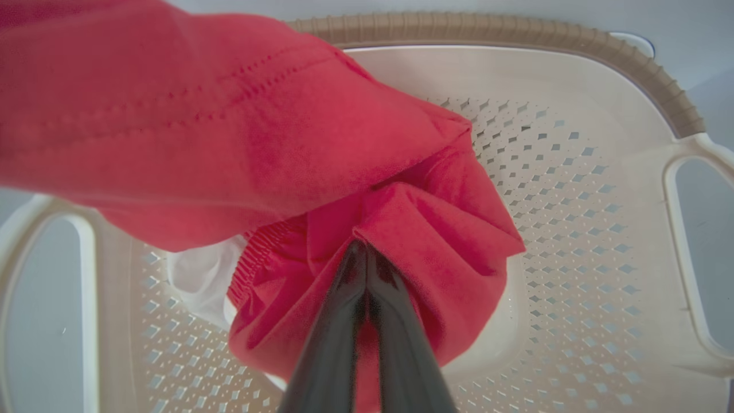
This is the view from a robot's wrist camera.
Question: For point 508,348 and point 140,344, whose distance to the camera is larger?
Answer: point 508,348

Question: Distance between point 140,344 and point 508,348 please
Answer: about 0.250 meters

